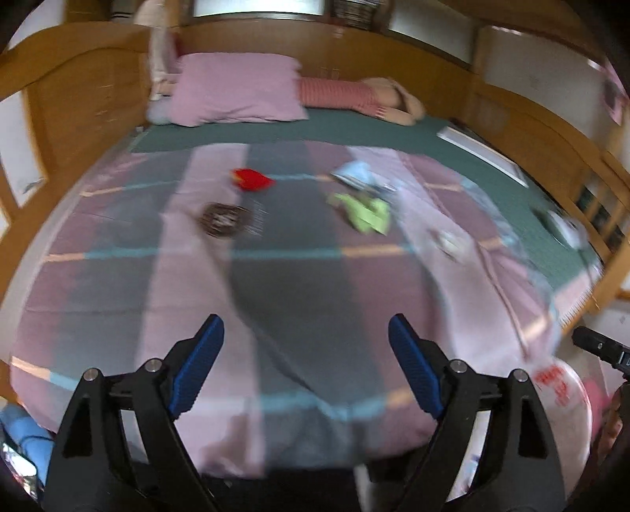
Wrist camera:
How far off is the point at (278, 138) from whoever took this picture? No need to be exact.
620mm
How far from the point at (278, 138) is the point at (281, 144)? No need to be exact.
51mm
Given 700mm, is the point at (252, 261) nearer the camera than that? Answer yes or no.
yes
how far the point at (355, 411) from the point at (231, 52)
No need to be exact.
1488mm
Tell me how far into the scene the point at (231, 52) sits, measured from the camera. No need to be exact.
913mm
